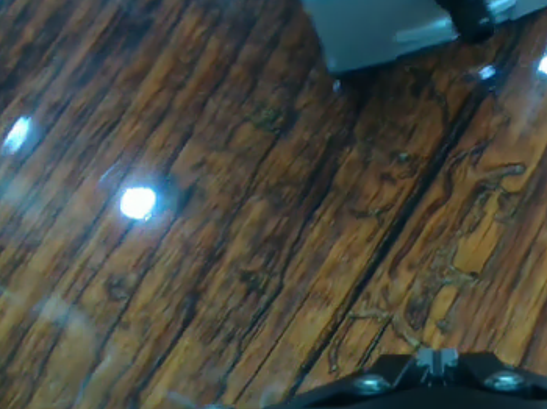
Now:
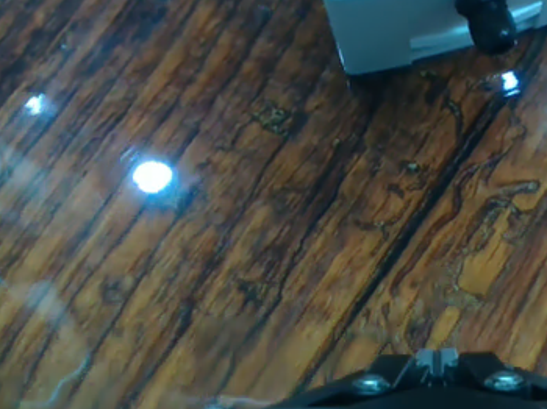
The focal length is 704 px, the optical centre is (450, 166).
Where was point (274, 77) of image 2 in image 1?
[262, 78]
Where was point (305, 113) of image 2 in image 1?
[295, 111]
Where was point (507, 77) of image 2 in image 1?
[488, 68]
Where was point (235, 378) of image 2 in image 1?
[241, 364]
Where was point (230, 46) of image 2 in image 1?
[218, 51]
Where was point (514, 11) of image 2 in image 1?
[492, 3]
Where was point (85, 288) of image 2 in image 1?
[90, 286]
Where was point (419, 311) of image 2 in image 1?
[417, 291]
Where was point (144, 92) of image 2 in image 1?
[137, 99]
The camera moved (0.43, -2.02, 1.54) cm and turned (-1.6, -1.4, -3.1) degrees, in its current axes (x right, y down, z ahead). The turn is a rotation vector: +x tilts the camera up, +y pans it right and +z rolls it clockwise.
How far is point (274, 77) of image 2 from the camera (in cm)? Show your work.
Same point in image 1: (262, 78)
Lens distortion: small
With the camera's turn undone = (262, 78) rotated by (1.6, 1.4, 3.1) degrees = (285, 49)
Parallax in y = 49 − 77 = -28 px
Pixels from centre = 49 − 166 = -117 px
Depth = (focal length × move down − pixels from centre × move ahead) ÷ parallax = (704 × (-2.02) − (-117) × 1.54) ÷ (-28) = (-1422.08 − (-180.18)) ÷ (-28) = -1241.9 ÷ (-28) = 44.4 cm
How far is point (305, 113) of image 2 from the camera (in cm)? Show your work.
Same point in image 1: (295, 111)
Lens distortion: small
With the camera's turn undone = (295, 111) rotated by (1.6, 1.4, 3.1) degrees = (316, 84)
Parallax in y = 84 − 113 = -29 px
Pixels from centre = 84 − 166 = -82 px
Depth = (focal length × move down − pixels from centre × move ahead) ÷ parallax = (704 × (-2.02) − (-82) × 1.54) ÷ (-29) = (-1422.08 − (-126.28)) ÷ (-29) = -1295.8 ÷ (-29) = 44.7 cm
